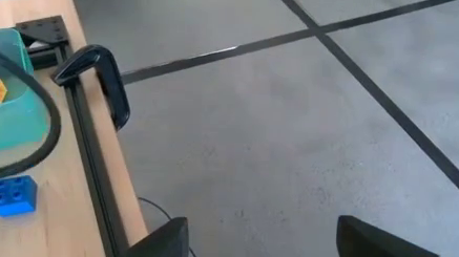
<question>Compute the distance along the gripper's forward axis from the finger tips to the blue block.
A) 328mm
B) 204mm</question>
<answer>B</answer>
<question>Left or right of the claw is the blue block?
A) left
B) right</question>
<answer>A</answer>
